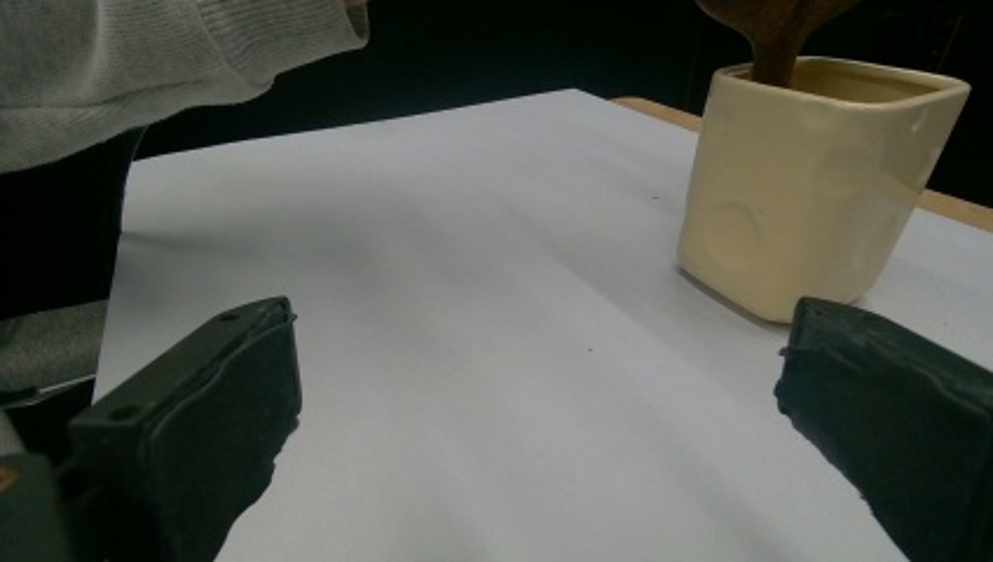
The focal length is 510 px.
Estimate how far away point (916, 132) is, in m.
0.199
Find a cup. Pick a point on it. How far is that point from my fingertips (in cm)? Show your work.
Where the fingertips would meet: pixel (535, 310), depth ≈ 11.2 cm
Cup: pixel (818, 151), depth ≈ 20.0 cm
Forward = object depth − fingertip depth = 20.0 − 11.2 = 8.8 cm
Right of the fingertips ≈ 11.9 cm
Down from the fingertips ≈ -5.8 cm
Distance = √(forward² + right² + down²) = √(8.8² + 11.9² + (-5.8)²) = 15.9 cm
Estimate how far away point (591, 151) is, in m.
0.465
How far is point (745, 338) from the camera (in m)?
0.246
